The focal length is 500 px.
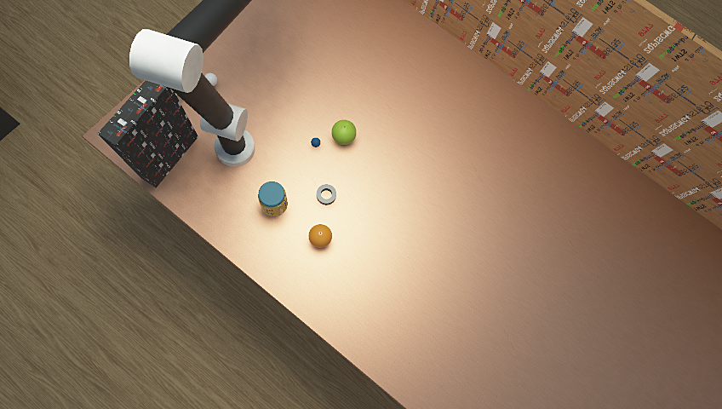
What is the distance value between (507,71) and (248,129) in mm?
837

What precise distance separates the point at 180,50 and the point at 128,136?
398 mm

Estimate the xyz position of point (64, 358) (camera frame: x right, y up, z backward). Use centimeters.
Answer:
(-110.2, -57.1, -184.9)

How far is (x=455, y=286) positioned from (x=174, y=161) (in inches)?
34.12

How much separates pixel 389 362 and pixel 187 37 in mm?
919

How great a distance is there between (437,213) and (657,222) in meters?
0.676

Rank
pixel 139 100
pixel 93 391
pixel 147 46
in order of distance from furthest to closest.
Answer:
pixel 93 391 → pixel 139 100 → pixel 147 46

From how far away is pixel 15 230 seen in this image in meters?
1.967

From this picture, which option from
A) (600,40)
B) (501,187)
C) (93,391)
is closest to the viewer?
(600,40)

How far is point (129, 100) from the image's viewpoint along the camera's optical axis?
3.763 ft

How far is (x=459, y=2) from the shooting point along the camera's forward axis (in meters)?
1.497

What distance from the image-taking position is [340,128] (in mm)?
1428

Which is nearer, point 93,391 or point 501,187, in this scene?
point 501,187

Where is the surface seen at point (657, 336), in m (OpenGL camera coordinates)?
(0.834, -0.372, -1.400)

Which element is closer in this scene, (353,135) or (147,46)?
(147,46)

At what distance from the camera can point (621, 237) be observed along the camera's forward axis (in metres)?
1.477

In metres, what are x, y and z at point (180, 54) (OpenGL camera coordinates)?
(-0.302, 0.251, -0.832)

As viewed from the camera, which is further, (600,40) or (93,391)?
(93,391)

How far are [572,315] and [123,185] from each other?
5.743 ft

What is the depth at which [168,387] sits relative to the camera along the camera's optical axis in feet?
6.074

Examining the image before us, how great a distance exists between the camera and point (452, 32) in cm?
162.1

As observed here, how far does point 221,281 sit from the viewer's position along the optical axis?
6.494 ft

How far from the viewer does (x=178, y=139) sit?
53.33 inches
